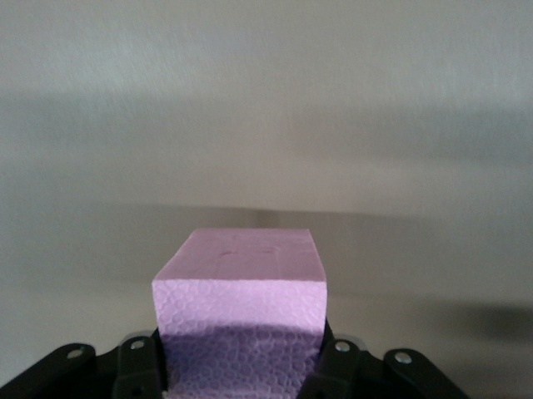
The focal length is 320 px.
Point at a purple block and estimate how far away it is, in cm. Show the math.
Position in the image: (241, 294)
Edge pixels: (156, 313), (325, 313)
Apparent size = 325 − 156 = 169 px
Actual size ≈ 5.9 cm
Depth = focal length × actual size ÷ apparent size = 320 × 5.9 ÷ 169 = 11.2 cm
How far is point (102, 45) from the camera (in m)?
0.193
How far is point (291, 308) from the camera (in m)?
0.112
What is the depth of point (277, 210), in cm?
21.5
